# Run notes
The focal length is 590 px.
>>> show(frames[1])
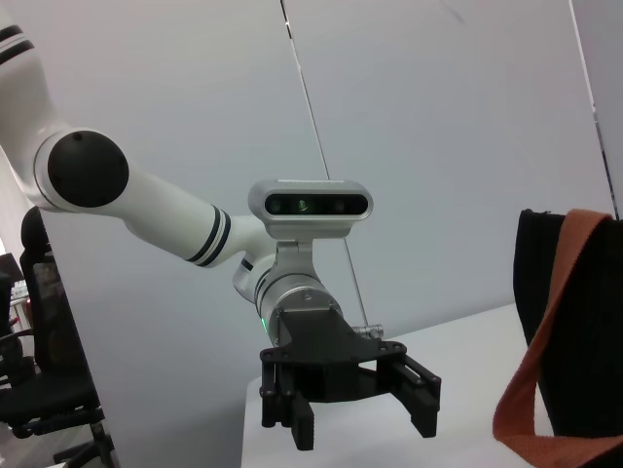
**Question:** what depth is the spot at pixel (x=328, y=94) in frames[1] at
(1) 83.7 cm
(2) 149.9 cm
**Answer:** 1

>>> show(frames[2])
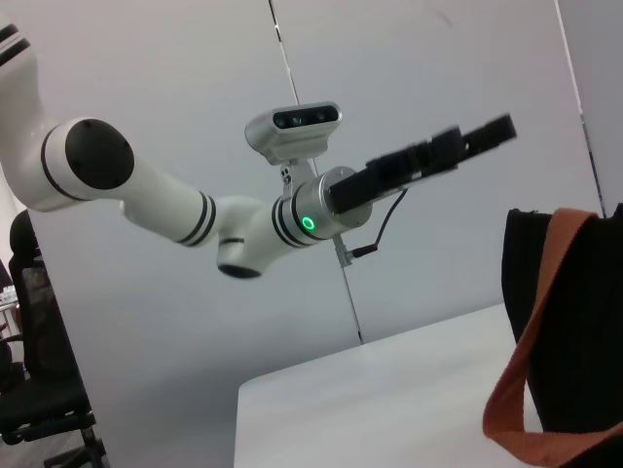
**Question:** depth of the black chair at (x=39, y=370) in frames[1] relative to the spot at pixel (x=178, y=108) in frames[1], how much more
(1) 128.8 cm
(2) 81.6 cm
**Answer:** 1

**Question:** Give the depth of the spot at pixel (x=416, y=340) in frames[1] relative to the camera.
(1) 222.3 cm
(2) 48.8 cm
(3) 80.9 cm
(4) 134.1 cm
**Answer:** 3

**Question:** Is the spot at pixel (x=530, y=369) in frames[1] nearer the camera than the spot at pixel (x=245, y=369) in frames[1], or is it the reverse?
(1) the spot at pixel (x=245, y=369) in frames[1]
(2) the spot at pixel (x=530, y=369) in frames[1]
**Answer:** 2

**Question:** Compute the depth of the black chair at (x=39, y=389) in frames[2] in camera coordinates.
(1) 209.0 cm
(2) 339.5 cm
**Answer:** 1

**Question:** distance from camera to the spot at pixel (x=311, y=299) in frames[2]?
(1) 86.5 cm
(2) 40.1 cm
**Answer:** 1

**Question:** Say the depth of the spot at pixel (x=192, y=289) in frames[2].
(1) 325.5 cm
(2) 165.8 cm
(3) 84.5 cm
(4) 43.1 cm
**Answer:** 3

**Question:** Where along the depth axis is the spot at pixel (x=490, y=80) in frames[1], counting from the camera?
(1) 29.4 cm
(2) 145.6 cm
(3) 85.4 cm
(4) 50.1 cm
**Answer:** 3

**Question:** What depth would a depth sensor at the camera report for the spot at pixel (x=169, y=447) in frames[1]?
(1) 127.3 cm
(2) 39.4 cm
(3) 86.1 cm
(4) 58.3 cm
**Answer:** 3

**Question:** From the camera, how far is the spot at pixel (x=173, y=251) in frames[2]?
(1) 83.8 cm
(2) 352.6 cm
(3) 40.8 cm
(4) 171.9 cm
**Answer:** 1

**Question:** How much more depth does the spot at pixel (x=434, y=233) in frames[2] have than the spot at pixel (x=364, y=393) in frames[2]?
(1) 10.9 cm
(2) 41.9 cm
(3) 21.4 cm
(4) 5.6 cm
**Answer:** 3

